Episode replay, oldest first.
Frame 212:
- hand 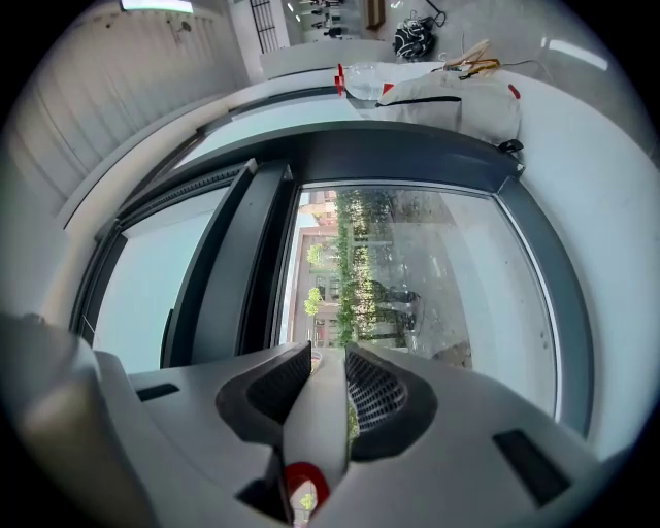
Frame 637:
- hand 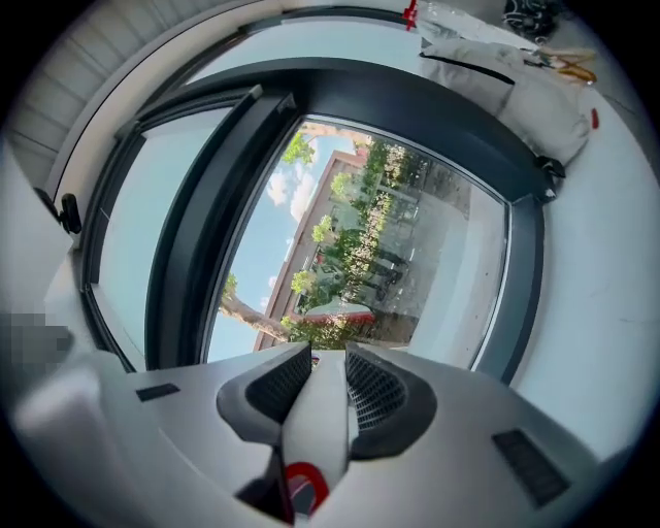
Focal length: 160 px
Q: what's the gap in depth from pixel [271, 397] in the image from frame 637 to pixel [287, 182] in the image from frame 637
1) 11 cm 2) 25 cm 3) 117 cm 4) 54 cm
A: 2
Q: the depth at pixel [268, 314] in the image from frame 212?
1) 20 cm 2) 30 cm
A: 1
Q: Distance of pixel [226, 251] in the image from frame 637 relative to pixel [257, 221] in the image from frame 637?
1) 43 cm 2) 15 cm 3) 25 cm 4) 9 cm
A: 4
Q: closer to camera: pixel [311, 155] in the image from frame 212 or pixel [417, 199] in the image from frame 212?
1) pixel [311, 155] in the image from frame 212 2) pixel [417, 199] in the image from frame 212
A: 1
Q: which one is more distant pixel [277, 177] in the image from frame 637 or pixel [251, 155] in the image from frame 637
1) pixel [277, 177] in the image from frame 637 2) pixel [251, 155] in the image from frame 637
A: 1
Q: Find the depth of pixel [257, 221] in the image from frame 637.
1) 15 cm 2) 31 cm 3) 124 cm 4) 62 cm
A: 2
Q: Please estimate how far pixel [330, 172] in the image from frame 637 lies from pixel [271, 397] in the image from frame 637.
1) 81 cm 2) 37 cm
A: 2
